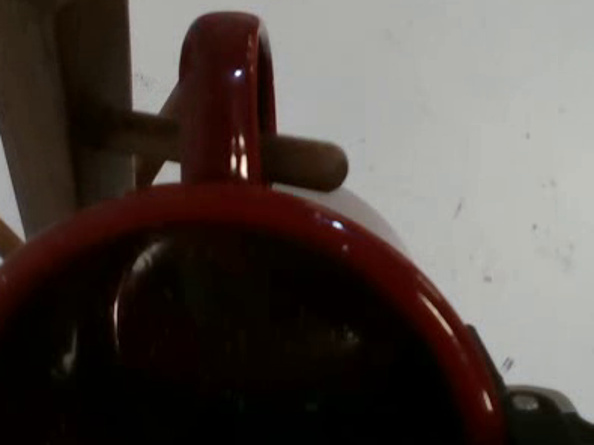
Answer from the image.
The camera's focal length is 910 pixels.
Question: Guess how far pixel [506, 358] is from the lens. Tell me briefly.
Answer: Somewhere near 48.9 cm.

Question: does the camera sit more than 100 cm from pixel [388, 133]
Answer: nope

Question: Am I right that pixel [304, 60] is closer to the camera than pixel [57, 184], or not?
Answer: nope

Question: Tell me the distance from the camera to pixel [558, 185]. Answer in a sentence.
Answer: It's roughly 55.2 cm from the lens.

Question: I'm trying to figure out if pixel [418, 254] or pixel [501, 438] is closer to the camera. Which? Answer in a sentence.
Answer: Pixel [501, 438] is nearer.

Question: Please determine how far apart pixel [418, 254] and pixel [506, 358] are. Tell me briefly.
Answer: Around 7.4 cm.

